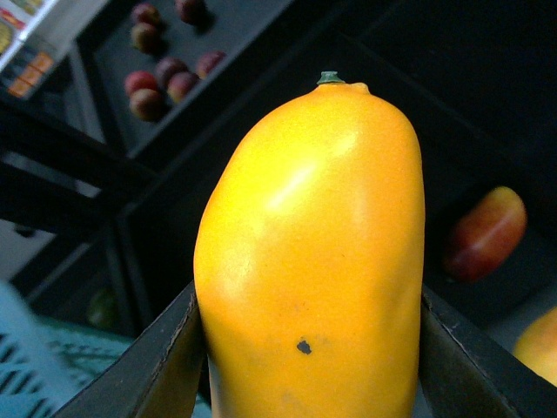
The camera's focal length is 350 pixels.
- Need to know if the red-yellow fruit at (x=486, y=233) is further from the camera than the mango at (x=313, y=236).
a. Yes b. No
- a
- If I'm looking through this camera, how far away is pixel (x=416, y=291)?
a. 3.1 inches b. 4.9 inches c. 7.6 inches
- a
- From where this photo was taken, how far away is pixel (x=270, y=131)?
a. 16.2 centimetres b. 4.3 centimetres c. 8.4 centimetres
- c
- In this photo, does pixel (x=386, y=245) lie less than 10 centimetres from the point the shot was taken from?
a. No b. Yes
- b
